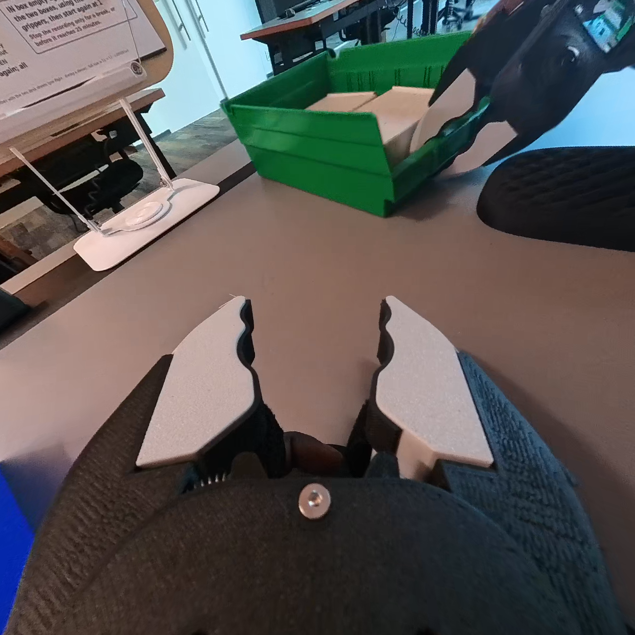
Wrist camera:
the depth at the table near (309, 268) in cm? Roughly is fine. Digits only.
27
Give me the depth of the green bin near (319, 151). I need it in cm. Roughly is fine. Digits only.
28
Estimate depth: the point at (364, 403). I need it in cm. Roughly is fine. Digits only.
17
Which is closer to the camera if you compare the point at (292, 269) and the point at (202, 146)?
point at (292, 269)
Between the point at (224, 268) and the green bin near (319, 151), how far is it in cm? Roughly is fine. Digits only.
17
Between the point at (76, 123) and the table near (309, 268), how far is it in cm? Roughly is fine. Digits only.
174
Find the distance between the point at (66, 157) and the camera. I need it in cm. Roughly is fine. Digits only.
123
